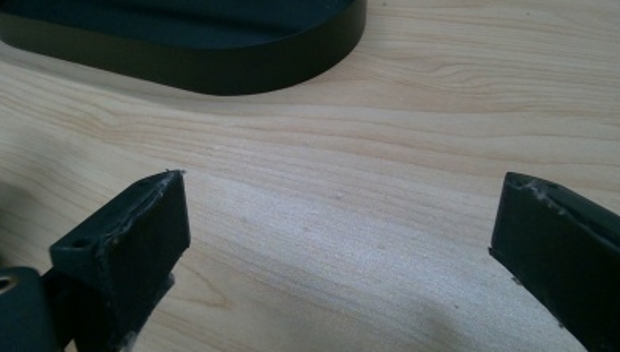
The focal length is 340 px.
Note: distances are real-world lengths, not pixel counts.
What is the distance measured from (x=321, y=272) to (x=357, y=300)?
16 millimetres

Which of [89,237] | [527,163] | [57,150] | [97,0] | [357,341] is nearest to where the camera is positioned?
[89,237]

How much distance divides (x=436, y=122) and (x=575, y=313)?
11.3 centimetres

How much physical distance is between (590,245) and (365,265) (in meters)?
0.075

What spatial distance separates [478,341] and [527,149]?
0.090 m

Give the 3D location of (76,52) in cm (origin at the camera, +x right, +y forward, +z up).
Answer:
(-14.3, 20.8, 7.5)

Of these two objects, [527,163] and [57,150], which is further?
[57,150]

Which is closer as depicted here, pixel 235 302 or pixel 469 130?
pixel 235 302

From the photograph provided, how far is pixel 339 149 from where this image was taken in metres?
0.161

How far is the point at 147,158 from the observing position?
0.166 metres

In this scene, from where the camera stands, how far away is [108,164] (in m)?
0.166

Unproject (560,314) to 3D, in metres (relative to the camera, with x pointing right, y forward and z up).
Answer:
(0.052, 0.070, -0.029)

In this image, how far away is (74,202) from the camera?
154 millimetres

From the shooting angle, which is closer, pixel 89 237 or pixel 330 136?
pixel 89 237

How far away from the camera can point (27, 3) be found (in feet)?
0.876

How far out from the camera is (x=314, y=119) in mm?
173

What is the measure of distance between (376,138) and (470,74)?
2.78 inches

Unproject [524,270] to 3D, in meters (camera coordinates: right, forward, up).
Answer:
(0.050, 0.079, -0.022)

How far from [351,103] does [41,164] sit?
0.158 m

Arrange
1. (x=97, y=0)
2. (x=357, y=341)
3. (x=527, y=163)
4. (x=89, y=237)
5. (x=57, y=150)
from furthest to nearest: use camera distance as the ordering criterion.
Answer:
(x=97, y=0) > (x=57, y=150) > (x=527, y=163) > (x=357, y=341) > (x=89, y=237)

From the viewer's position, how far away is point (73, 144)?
175 mm

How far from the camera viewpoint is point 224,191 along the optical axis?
151mm

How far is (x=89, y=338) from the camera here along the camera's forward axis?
0.062 m
